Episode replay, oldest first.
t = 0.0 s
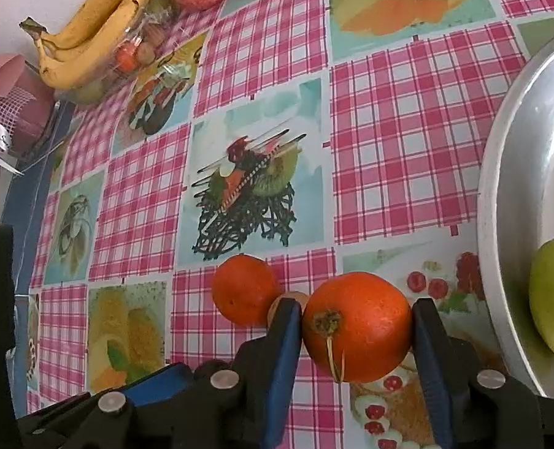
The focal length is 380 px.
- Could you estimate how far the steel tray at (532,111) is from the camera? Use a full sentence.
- From the viewpoint of this photo, the steel tray at (532,111) is 13.2 cm away.
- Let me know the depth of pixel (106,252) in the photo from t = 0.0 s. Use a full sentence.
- Relative to the camera, pixel (106,252) in the photo from t = 0.0 s sits at a depth of 31.5 cm.
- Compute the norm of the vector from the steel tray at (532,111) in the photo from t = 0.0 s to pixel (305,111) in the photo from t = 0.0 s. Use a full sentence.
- The actual distance between the steel tray at (532,111) in the photo from t = 0.0 s and pixel (305,111) in the photo from t = 0.0 s is close to 14.1 cm.
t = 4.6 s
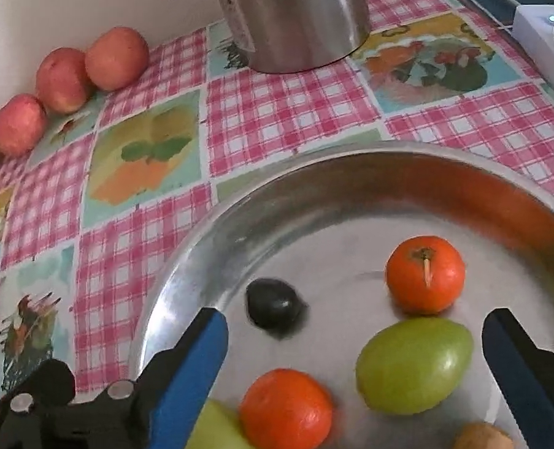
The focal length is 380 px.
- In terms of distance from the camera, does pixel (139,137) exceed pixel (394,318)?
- Yes
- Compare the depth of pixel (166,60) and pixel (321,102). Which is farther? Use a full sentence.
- Comparing pixel (321,102) and pixel (166,60), the more distant object is pixel (166,60).
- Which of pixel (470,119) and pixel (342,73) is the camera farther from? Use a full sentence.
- In terms of distance to the camera, between pixel (470,119) and pixel (342,73) the larger belongs to pixel (342,73).
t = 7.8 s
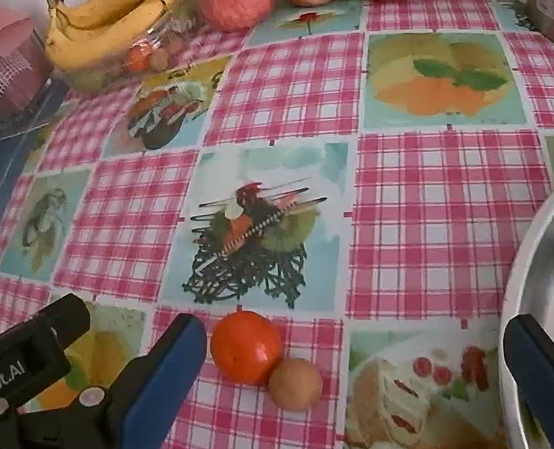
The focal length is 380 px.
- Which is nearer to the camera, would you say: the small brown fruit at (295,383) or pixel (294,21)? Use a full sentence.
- Looking at the small brown fruit at (295,383) and pixel (294,21), what sits nearer the lens is the small brown fruit at (295,383).
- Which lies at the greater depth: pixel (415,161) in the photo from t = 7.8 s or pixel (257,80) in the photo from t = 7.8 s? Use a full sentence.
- Of pixel (415,161) in the photo from t = 7.8 s and pixel (257,80) in the photo from t = 7.8 s, the camera is farther from pixel (257,80) in the photo from t = 7.8 s.
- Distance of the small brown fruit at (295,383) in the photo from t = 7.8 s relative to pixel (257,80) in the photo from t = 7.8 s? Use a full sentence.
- Going straight from pixel (257,80) in the photo from t = 7.8 s to the small brown fruit at (295,383) in the photo from t = 7.8 s covers 24.6 cm.
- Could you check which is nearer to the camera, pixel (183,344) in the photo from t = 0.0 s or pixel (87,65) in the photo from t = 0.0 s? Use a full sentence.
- Looking at pixel (183,344) in the photo from t = 0.0 s and pixel (87,65) in the photo from t = 0.0 s, what sits nearer the lens is pixel (183,344) in the photo from t = 0.0 s.
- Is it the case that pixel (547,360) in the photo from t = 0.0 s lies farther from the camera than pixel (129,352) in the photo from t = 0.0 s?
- No
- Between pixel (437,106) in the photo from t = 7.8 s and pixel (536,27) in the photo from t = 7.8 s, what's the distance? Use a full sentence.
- The straight-line distance between pixel (437,106) in the photo from t = 7.8 s and pixel (536,27) in the photo from t = 7.8 s is 15.5 cm.
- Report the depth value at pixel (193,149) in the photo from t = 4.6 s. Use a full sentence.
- The camera sees pixel (193,149) in the photo from t = 4.6 s at a depth of 27.7 cm.
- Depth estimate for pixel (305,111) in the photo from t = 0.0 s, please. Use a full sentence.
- Pixel (305,111) in the photo from t = 0.0 s is at a depth of 23.6 cm.
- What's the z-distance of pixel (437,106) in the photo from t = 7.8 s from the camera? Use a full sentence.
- The distance between the camera and pixel (437,106) in the photo from t = 7.8 s comes out to 23.2 cm.
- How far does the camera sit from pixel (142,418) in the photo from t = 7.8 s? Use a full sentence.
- The distance between the camera and pixel (142,418) in the photo from t = 7.8 s comes out to 7.5 cm.
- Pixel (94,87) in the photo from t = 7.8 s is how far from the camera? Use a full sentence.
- The camera is separated from pixel (94,87) in the photo from t = 7.8 s by 41.0 cm.
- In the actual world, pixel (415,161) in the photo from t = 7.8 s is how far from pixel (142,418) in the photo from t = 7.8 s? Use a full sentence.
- The direct distance between pixel (415,161) in the photo from t = 7.8 s and pixel (142,418) in the photo from t = 7.8 s works out to 20.5 cm.
